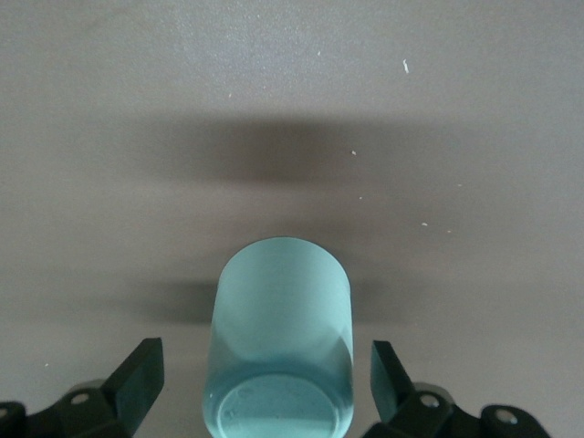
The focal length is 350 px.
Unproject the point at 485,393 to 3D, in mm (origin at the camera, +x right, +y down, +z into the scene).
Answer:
(126, 114, 229)

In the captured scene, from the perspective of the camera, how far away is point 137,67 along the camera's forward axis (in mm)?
160

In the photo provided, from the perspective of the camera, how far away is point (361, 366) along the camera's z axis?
22.1cm

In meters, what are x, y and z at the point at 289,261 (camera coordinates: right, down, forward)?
(-0.002, 0.020, 0.176)

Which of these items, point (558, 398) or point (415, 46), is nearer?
point (415, 46)

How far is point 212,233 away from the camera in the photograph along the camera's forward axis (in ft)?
0.619

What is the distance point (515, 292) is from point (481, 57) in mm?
131

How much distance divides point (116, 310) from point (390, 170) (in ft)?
0.568

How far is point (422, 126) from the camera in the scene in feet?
0.557

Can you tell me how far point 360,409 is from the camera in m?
0.233

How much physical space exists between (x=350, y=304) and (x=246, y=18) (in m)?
0.156

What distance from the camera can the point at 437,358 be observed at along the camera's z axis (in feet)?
0.718

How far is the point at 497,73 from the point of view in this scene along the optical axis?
0.530 feet

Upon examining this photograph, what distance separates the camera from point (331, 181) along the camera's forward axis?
7.06 inches

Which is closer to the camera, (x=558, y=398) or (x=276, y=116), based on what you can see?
(x=276, y=116)

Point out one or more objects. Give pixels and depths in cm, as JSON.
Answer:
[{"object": "cup", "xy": [281, 338], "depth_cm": 12.8}]

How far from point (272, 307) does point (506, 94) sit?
0.479 feet

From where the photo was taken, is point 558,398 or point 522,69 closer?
point 522,69
